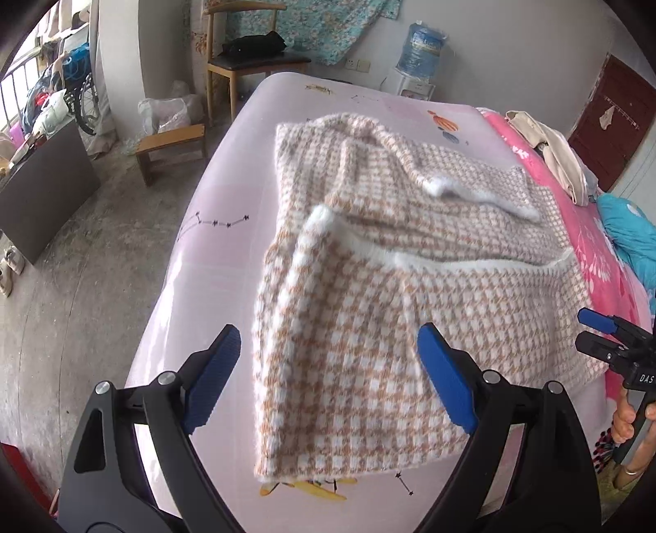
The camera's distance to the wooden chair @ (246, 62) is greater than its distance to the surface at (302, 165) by 0.498m.
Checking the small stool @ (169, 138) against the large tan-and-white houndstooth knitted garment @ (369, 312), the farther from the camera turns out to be the small stool.
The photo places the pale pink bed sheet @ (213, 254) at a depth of 0.196m.
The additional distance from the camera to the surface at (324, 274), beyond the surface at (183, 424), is 0.120m.
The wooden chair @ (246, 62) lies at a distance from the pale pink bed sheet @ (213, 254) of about 1.003m.
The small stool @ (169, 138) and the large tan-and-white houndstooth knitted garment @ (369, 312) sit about 0.994m from each other.
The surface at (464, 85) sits 1.387m from the camera.
